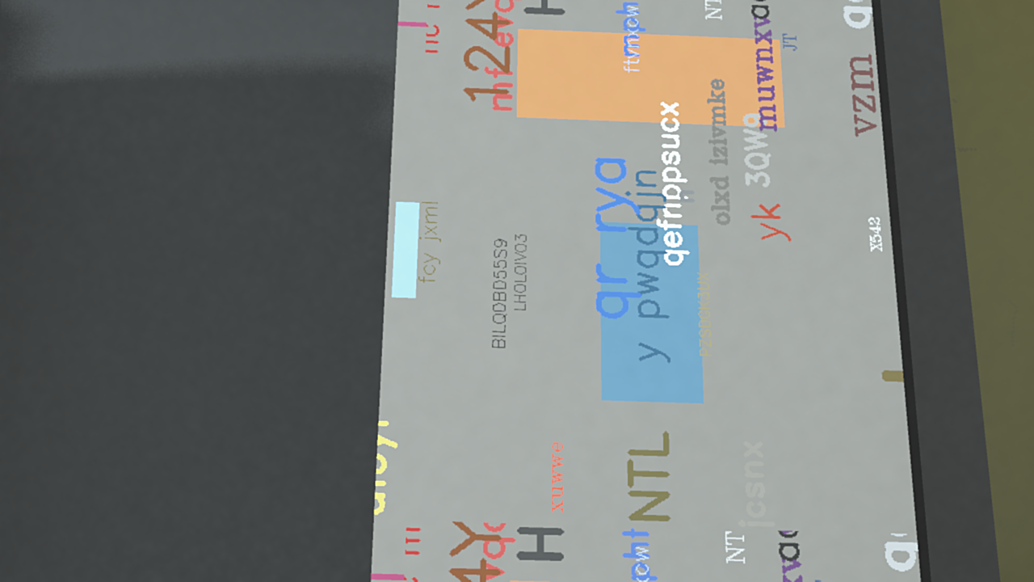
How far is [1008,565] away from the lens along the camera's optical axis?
1.205 ft

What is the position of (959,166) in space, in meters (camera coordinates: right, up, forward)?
(0.109, 0.031, 0.407)

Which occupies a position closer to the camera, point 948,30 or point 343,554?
point 343,554

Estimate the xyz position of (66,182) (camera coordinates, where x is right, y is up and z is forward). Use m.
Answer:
(-0.109, 0.026, 0.399)

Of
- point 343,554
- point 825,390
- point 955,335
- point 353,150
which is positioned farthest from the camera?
point 353,150

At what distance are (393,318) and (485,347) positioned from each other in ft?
0.037

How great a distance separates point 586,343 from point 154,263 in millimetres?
218

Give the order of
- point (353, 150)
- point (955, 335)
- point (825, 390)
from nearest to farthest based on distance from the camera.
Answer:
point (825, 390), point (955, 335), point (353, 150)

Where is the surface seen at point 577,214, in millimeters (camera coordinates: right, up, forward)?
(7, 9, 200)

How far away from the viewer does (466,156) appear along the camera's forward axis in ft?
0.665

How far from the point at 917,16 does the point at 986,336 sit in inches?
3.55

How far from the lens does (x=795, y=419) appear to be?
0.192 metres

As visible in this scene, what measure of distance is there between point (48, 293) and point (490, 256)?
21.8cm

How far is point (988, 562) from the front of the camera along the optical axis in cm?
29.1

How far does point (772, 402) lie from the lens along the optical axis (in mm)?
192

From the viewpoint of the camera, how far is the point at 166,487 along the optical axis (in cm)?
36.9

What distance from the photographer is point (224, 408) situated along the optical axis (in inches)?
14.81

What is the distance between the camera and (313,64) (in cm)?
41.3

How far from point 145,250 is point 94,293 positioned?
16mm

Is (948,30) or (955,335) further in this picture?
(948,30)

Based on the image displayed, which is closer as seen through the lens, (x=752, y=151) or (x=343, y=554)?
(x=752, y=151)

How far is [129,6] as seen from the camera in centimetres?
41.8

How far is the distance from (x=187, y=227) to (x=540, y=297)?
0.706ft
